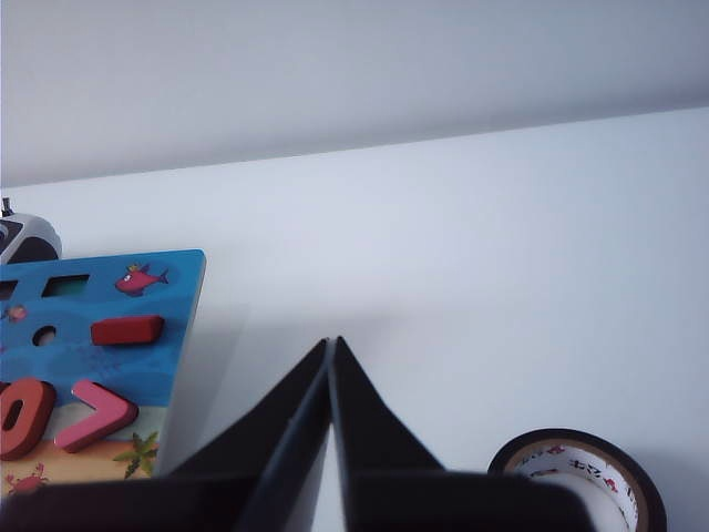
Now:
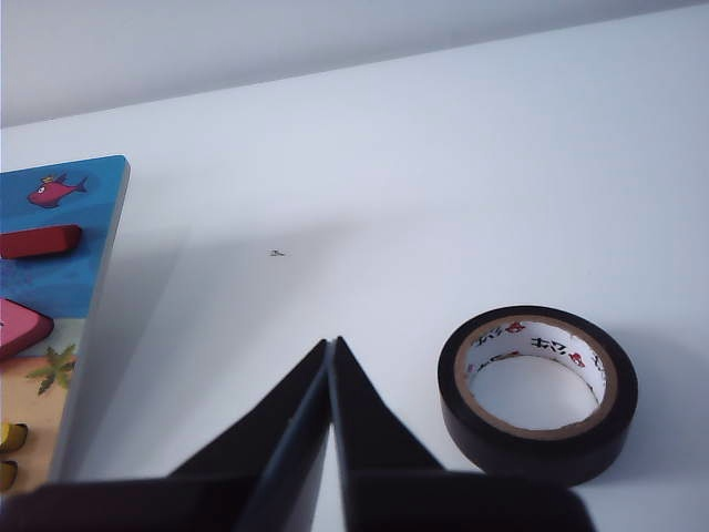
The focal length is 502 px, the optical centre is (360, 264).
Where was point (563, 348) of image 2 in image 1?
[598, 472]
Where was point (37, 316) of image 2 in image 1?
[123, 402]
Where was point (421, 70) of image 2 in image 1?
[461, 153]
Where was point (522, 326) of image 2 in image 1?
[561, 449]
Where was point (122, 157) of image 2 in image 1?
[200, 252]
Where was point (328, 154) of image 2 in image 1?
[375, 238]
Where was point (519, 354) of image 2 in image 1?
[557, 471]
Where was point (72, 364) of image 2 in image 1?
[155, 451]
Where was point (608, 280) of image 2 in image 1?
[640, 398]
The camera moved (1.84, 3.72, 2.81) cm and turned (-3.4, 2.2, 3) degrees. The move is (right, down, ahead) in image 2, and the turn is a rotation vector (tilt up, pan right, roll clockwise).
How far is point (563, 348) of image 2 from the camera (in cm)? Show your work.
In image 1: (598, 472)
Lens distortion: small
Corrected for the turn = (598, 472) rotated by (3.4, -2.2, -3) degrees = (579, 423)
Shift in y = 423 − 348 = 75 px
Pixels from centre = 423 − 264 = 159 px
Depth = (focal length × move down − pixels from centre × move ahead) / shift = (502 × 3.72 − 159 × 2.81) / 75 = (1867.44 − 446.79) / 75 = 1420.65 / 75 = 18.9 cm
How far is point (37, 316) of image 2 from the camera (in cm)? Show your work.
In image 1: (123, 402)
Lens distortion: small
Corrected for the turn = (123, 402) rotated by (3.4, -2.2, -3) degrees = (110, 385)
Shift in x = 110 − 37 = 73 px
Pixels from centre = 110 − 360 = -250 px
Depth = (focal length × move right − pixels from centre × move ahead) / shift = (502 × 1.84 − (-250) × 2.81) / 73 = (923.68 − (-702.5)) / 73 = 1626.18 / 73 = 22.3 cm
